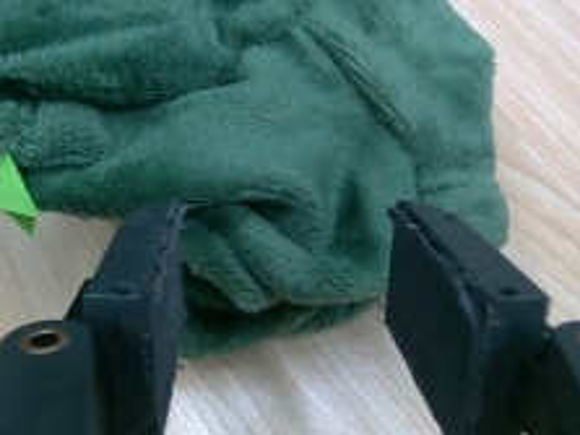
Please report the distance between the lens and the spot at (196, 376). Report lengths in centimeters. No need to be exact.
16 centimetres
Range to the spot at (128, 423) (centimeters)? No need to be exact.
7 centimetres
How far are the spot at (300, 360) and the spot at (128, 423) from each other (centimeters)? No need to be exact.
9 centimetres
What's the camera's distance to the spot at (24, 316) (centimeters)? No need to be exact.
16 centimetres
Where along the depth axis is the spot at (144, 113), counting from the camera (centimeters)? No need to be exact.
14 centimetres
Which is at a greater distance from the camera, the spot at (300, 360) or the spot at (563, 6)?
The spot at (563, 6)
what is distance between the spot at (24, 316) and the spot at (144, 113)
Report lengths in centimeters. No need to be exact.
7 centimetres
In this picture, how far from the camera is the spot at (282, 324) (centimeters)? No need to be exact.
14 centimetres
